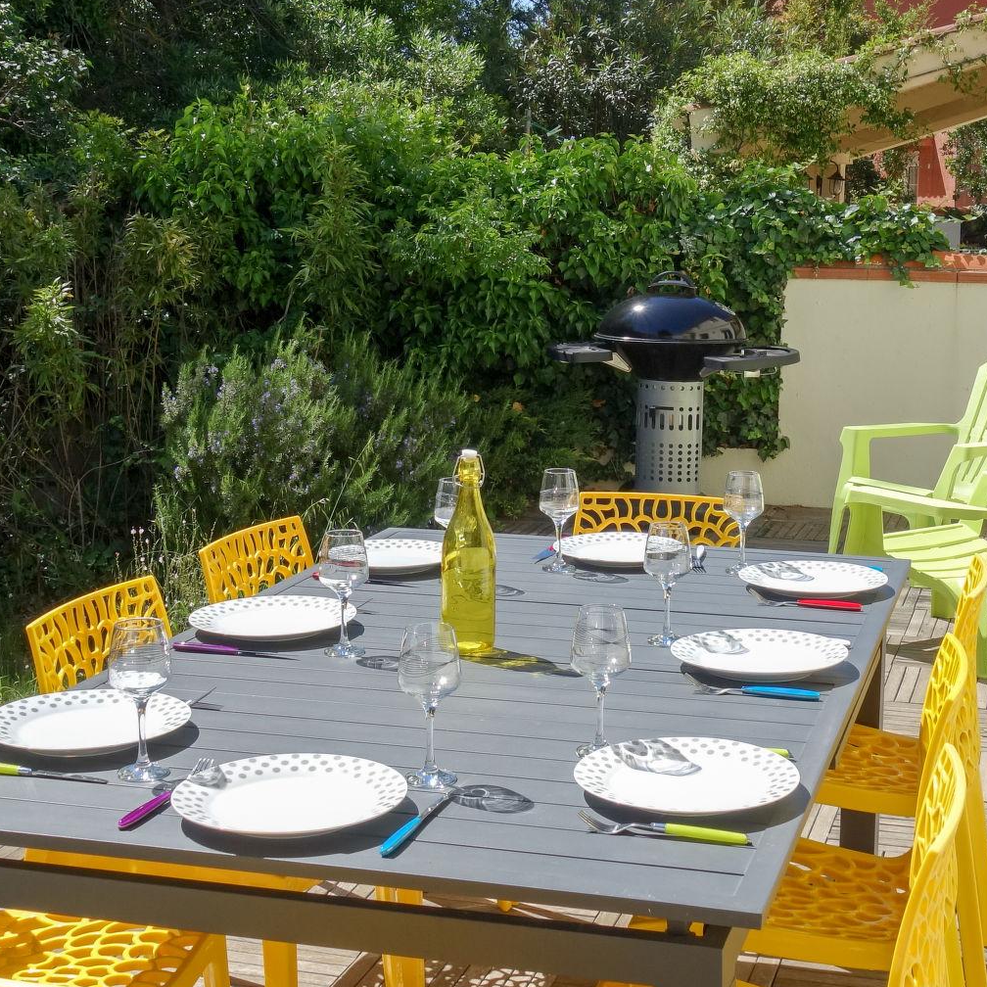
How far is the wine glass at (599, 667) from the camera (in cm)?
195.1
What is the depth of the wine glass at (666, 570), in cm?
258.2
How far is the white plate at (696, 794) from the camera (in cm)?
182.1
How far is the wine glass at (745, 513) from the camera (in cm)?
295.1
